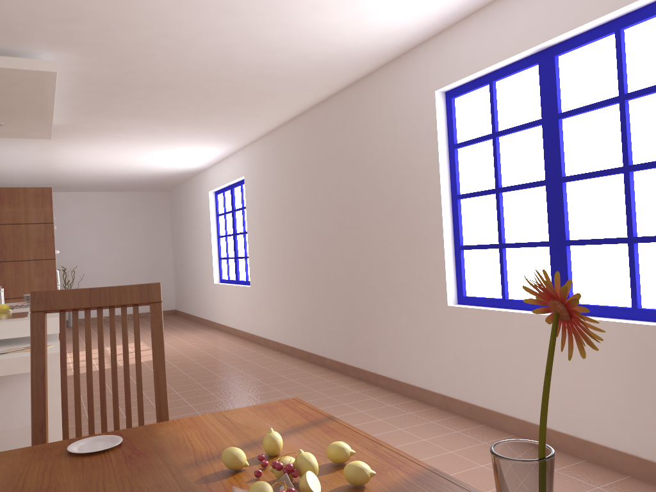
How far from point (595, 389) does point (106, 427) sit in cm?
231

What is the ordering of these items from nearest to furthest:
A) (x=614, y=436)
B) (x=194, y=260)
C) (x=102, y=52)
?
(x=614, y=436) < (x=102, y=52) < (x=194, y=260)

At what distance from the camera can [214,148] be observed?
284 inches

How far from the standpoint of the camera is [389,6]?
3.25 metres

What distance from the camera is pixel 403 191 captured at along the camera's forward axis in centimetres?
417

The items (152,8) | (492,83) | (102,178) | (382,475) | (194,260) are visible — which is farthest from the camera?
(194,260)

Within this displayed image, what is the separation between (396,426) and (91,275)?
8.82 meters

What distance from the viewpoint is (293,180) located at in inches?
234

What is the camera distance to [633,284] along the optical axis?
268 cm

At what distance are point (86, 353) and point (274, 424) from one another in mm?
582

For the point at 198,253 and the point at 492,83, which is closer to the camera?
the point at 492,83

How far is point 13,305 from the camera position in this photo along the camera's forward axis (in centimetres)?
507

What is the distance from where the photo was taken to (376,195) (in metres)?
4.50

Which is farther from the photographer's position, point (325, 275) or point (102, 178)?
point (102, 178)

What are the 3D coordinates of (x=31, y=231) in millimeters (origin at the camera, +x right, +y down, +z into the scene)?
(-3240, -158, 6212)

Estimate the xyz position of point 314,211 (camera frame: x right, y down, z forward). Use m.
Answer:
(-0.13, -0.33, 5.53)

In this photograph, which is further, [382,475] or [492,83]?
[492,83]

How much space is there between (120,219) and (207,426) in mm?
10561

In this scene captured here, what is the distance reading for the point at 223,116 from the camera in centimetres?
561

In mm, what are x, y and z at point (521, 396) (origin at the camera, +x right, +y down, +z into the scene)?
(1098, 854, 3231)

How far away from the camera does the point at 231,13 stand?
127 inches

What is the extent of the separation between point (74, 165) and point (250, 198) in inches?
106

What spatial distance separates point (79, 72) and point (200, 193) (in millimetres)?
5302
